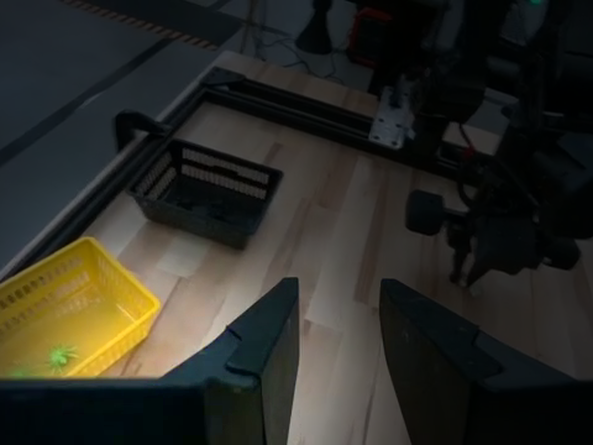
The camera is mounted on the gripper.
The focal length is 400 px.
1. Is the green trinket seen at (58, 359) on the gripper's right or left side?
left
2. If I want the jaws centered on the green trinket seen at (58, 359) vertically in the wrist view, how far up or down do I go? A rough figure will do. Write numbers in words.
down by eighteen centimetres
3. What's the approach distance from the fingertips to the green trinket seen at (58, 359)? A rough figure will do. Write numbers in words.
twenty centimetres
